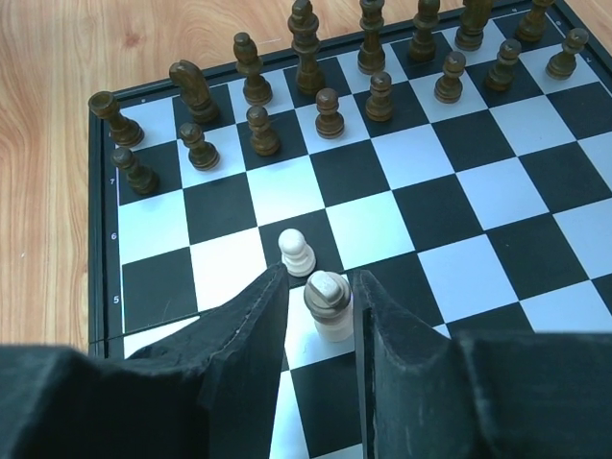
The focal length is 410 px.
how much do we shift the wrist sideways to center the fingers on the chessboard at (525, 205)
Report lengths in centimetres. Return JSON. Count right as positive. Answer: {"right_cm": 10.1}
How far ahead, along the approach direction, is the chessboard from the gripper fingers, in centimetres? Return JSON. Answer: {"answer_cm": 6.0}
